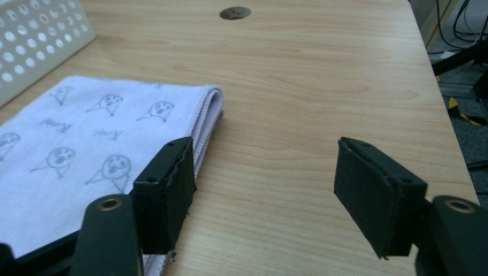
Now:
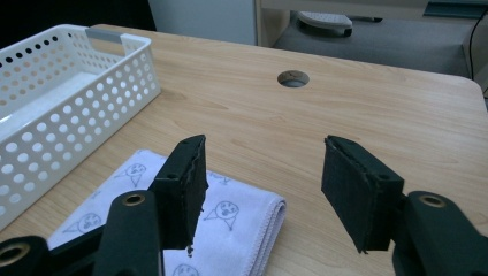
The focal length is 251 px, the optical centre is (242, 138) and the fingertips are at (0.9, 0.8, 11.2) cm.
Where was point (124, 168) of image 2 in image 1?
[50, 92]
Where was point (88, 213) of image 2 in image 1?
[5, 133]
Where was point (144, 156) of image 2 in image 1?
[72, 80]
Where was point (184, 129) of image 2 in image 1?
[123, 64]
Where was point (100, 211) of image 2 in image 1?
[18, 130]
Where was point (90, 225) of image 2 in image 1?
[6, 144]
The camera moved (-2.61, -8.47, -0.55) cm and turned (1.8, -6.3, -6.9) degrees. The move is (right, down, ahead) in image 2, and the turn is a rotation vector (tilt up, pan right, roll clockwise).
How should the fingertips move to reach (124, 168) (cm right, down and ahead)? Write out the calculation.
Same point in image 1: (50, 92)
Lens distortion: small
Without the rotation = (50, 92) rotated by (-1.8, 6.3, 6.9) degrees = (97, 84)
Disparity in y = 84 - 168 = -84 px
Pixels from centre = 84 - 138 = -54 px
Depth = (focal length * move down - pixels from centre * move ahead) / disparity = (251 * (-8.47) - (-54) * (-0.55)) / (-84) = (-2125.97 - 29.7) / (-84) = -2155.67 / (-84) = 25.7 cm
Right of the camera = (x - centre x) * depth / focal length = (124 - 242) * 25.7 / 251 = -12.1 cm
Down from the camera = (y - centre y) * depth / focal length = (168 - 138) * 25.7 / 251 = 3.1 cm
From the fingertips = (right, down, depth) - fingertips = (-12.1, 3.1, 25.7) - (0.9, 0.8, 11.2) = (-13.0, 2.3, 14.5) cm
Between the fingers? no
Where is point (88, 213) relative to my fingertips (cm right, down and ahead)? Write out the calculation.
Same point in image 1: (5, 133)
Lens distortion: small
Without the rotation = (5, 133) rotated by (-1.8, 6.3, 6.9) degrees = (54, 117)
Disparity in y = 117 - 213 = -96 px
Pixels from centre = 117 - 138 = -21 px
Depth = (focal length * move down - pixels from centre * move ahead) / disparity = (251 * (-8.47) - (-21) * (-0.55)) / (-96) = (-2125.97 - 11.55) / (-96) = -2137.52 / (-96) = 22.3 cm
Right of the camera ~ -13.9 cm
Down from the camera ~ 6.7 cm
From the fingertips = (right, down, depth) - fingertips = (-13.9, 6.7, 22.3) - (0.9, 0.8, 11.2) = (-14.8, 5.9, 11.1) cm
Between the fingers? no
